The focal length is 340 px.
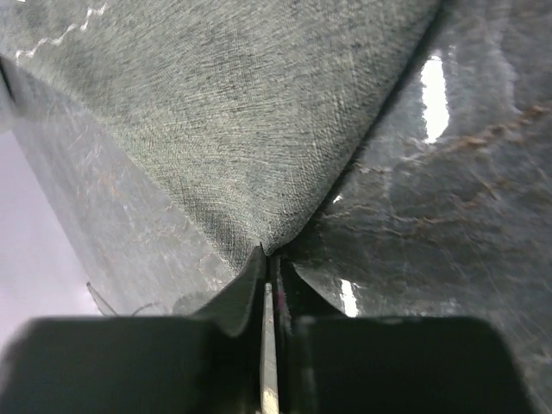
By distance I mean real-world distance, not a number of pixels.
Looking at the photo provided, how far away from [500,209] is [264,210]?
81 mm

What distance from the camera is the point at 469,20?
65 mm

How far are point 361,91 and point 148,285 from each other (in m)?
0.33

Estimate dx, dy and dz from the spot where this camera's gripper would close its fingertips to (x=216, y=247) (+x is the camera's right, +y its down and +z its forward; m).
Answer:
(-0.028, 0.000, 0.027)

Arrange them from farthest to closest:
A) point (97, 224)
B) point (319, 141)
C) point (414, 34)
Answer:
point (97, 224) → point (319, 141) → point (414, 34)

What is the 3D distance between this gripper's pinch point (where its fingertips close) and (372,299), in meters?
0.05

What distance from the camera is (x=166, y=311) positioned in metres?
0.35

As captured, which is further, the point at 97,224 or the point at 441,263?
the point at 97,224

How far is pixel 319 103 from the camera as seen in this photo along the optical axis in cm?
9.7

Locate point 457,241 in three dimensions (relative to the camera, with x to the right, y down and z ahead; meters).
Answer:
(0.048, 0.009, 0.088)

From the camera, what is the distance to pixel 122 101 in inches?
6.53

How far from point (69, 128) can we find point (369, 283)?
319 mm

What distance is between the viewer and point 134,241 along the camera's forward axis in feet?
1.05

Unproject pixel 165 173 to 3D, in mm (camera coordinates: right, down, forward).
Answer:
(-55, -17, 170)

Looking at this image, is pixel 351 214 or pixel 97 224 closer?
pixel 351 214

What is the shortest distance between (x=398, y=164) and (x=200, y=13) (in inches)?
3.32

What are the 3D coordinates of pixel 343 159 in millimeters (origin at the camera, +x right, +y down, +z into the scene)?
(21, -15, 104)

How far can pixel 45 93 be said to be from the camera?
0.33 metres

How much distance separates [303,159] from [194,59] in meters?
0.06

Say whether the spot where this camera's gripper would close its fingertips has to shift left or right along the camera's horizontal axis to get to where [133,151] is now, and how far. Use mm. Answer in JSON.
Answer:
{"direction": "left", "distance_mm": 73}

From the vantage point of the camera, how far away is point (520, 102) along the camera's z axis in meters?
0.07

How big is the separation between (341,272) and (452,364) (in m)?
0.10

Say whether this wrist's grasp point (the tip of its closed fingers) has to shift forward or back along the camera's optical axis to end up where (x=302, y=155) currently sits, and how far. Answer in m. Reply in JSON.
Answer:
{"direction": "back", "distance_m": 0.039}

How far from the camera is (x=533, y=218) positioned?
0.236 feet

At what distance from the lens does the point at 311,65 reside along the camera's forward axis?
9.4 cm

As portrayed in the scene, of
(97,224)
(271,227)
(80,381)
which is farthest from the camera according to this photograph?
(97,224)

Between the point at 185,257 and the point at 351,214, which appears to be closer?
the point at 351,214
